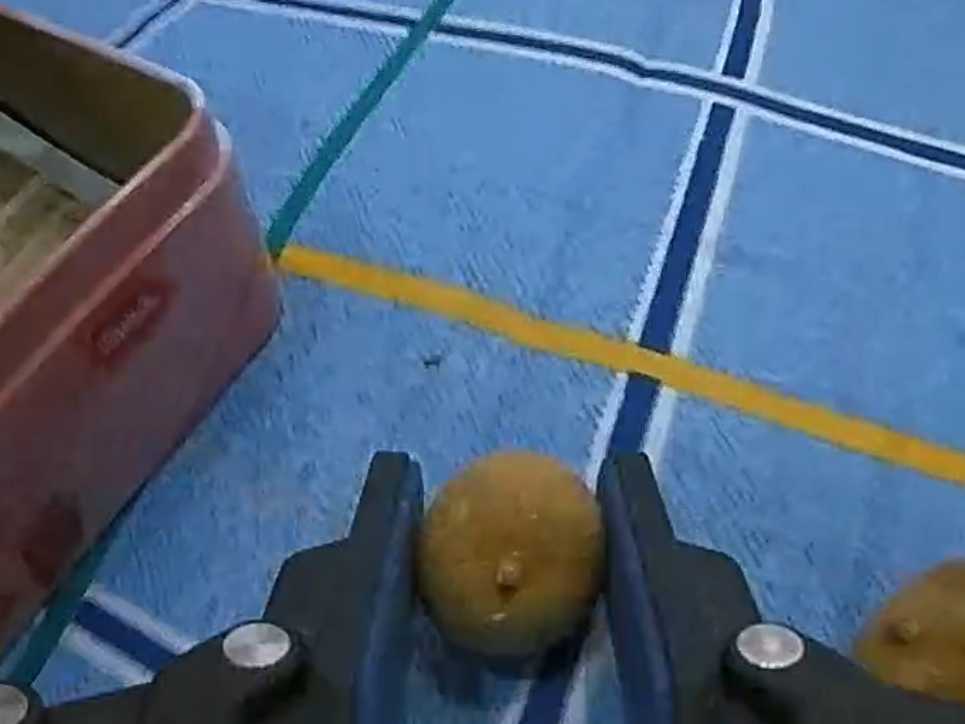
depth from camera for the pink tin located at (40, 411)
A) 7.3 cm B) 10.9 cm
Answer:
B
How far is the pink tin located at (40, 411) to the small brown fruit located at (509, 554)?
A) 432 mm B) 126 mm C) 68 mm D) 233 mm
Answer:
C
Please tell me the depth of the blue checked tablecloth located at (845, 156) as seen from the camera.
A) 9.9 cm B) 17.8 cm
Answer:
B
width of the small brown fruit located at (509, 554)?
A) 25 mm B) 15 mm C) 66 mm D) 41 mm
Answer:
A
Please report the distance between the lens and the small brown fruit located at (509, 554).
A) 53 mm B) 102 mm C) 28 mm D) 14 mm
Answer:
B
